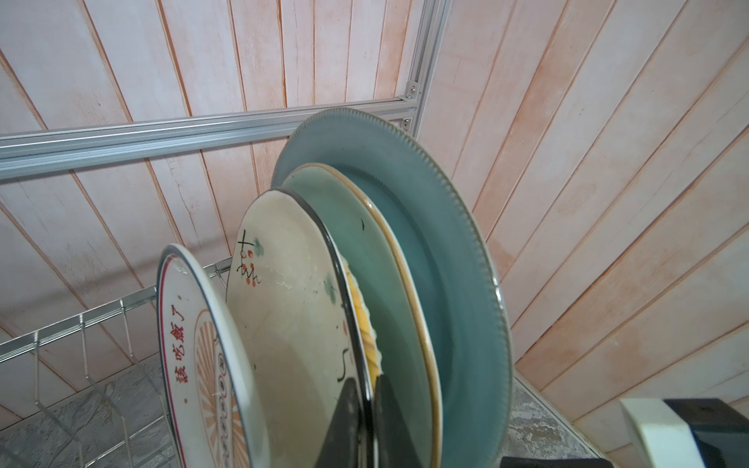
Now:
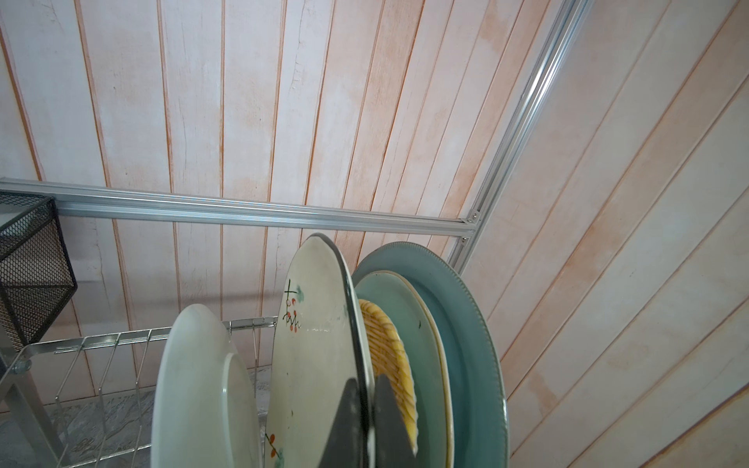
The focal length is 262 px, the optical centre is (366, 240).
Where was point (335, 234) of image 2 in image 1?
[251, 150]
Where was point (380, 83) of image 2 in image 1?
out of view
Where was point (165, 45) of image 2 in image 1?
out of view
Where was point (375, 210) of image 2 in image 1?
[292, 105]
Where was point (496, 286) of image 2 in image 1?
[447, 166]
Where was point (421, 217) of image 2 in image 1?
[352, 103]
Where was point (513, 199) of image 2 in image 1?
[453, 56]
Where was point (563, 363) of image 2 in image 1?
[517, 223]
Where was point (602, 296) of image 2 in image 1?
[552, 144]
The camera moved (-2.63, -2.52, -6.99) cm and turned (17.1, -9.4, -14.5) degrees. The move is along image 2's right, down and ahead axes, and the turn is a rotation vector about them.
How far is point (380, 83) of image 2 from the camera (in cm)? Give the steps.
In image 1: out of view, so can't triangulate
Depth ≈ 45.3 cm
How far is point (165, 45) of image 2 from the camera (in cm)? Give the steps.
In image 1: out of view, so can't triangulate
Depth ≈ 33.4 cm
